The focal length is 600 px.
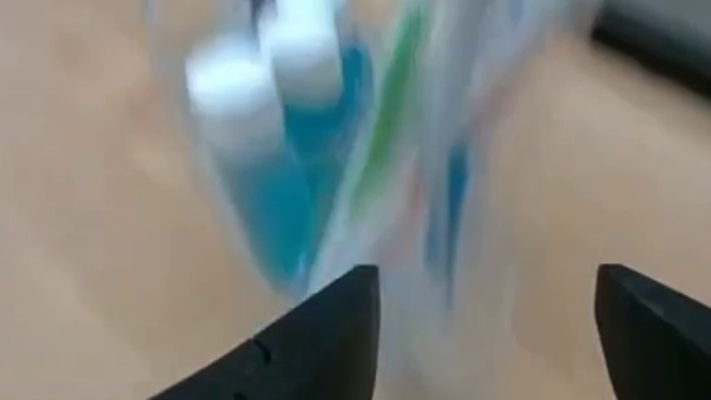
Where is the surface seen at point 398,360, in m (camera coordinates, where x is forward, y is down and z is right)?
(0.208, 0.056, 0.016)

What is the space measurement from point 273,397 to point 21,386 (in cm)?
19.2

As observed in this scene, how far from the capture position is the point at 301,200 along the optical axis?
0.198 meters

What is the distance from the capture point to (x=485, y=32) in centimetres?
13.7

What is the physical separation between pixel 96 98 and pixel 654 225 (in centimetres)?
26.7

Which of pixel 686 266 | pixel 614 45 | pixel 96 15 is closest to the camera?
pixel 686 266

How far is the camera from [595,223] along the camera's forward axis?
0.771 feet

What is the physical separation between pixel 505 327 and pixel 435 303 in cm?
2.7

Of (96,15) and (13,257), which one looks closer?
(13,257)

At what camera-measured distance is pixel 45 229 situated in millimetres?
260

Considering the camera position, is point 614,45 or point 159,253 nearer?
point 159,253

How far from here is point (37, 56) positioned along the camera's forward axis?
333mm

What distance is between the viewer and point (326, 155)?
194mm

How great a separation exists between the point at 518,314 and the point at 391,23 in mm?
182

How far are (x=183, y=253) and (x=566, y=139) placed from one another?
0.566 ft

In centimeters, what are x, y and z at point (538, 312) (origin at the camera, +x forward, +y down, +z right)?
(21.4, 4.1, 6.8)

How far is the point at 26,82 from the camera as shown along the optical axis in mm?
319

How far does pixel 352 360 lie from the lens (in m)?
0.084

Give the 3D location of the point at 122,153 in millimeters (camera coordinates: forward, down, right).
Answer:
(283, -21, -104)

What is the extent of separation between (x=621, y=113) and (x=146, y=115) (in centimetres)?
22.8

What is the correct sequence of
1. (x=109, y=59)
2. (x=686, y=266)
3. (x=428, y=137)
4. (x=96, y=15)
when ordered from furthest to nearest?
(x=96, y=15) > (x=109, y=59) > (x=686, y=266) > (x=428, y=137)

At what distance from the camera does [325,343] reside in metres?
0.074

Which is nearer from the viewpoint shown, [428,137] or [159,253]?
[428,137]
